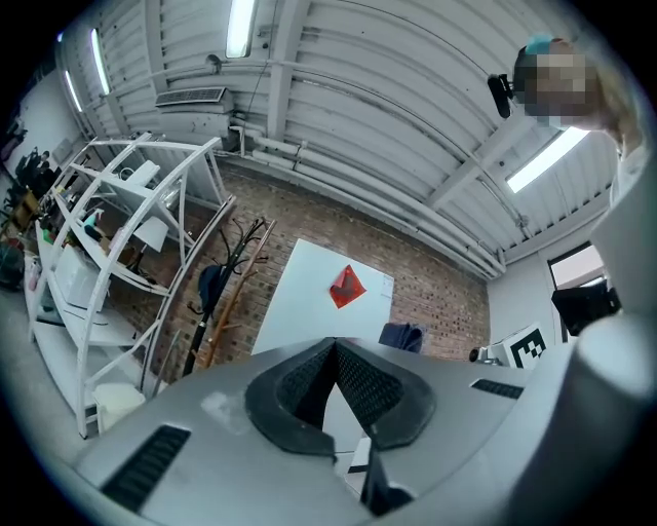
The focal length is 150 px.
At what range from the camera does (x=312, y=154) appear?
48.40 inches

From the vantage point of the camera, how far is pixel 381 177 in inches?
64.67

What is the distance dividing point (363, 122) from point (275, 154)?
3.060ft

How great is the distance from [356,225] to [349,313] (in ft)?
3.915

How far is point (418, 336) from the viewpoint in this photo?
0.520 ft

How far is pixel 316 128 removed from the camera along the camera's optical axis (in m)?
1.325

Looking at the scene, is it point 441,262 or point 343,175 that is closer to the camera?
point 343,175

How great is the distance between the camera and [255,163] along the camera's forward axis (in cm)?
155.6

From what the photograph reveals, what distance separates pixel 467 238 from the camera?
4.948ft

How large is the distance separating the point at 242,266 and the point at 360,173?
4.269ft

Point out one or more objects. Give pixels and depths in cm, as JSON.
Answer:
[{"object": "fridge", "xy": [317, 299], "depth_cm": 60.3}]

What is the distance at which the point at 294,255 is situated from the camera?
64.2cm

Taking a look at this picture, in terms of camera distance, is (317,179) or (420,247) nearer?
(317,179)

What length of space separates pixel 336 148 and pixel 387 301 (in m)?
1.647

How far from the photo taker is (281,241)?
1313 mm

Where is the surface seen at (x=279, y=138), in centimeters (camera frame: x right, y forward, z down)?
(-55.2, 136.0, -133.6)

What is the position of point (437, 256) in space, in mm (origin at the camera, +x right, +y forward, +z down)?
(1444, 1875, -88)

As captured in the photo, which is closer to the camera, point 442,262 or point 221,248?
point 221,248
